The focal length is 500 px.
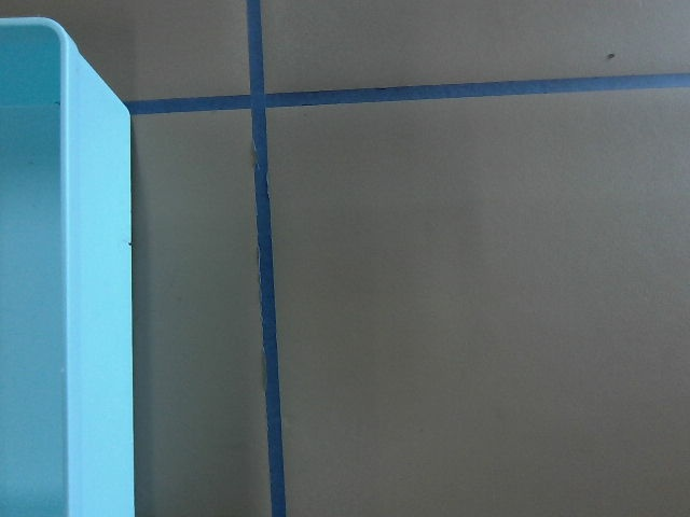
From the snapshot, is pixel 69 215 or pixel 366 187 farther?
pixel 366 187

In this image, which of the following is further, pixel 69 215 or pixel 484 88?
pixel 484 88

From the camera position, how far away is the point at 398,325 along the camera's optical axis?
358 millimetres

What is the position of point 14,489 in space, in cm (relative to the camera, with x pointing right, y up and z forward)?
(-23.1, -16.3, 34.5)

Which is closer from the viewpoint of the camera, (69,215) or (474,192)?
(69,215)

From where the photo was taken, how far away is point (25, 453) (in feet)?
1.136

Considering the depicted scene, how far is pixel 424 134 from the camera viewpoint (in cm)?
36.3

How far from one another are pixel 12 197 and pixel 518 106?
36.9 cm

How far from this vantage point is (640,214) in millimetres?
363

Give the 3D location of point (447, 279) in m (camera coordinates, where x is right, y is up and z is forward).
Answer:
(0.073, -0.016, 0.360)

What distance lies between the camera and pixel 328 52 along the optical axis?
364 millimetres

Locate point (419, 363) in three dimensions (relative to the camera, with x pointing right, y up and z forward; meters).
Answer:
(0.053, -0.077, 0.357)

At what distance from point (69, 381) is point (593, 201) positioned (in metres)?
0.353

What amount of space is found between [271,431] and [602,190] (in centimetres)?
29.6

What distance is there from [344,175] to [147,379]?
0.202 m

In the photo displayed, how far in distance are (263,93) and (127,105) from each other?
9.8cm

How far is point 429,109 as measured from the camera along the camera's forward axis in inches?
14.31

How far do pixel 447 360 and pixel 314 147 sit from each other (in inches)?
7.15

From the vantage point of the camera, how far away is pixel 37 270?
0.351m

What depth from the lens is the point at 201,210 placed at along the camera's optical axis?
358 mm

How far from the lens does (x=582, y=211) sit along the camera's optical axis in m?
0.363
